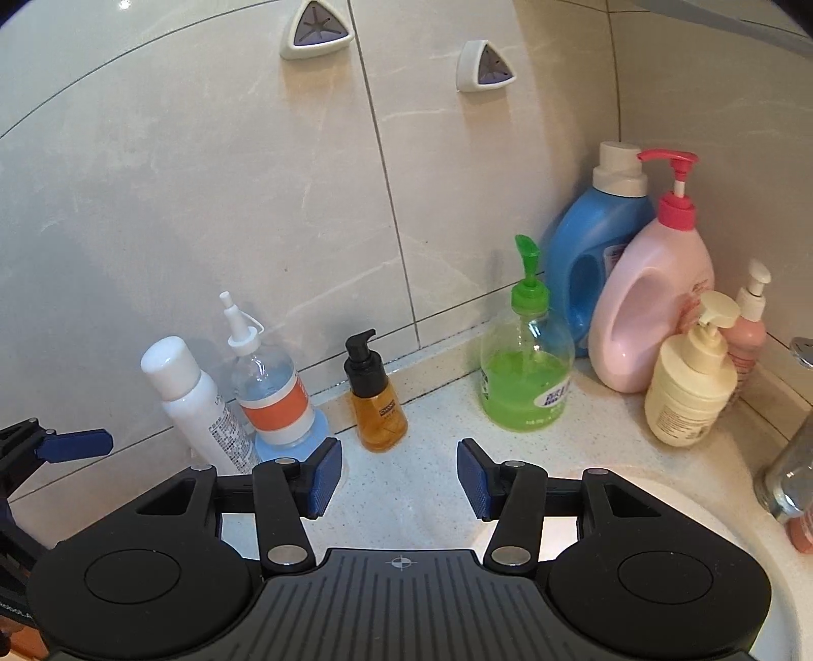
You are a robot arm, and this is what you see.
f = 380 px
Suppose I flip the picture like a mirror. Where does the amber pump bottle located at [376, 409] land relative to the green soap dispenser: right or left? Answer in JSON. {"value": "right"}
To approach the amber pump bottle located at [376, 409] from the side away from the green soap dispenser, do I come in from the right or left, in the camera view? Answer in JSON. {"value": "left"}
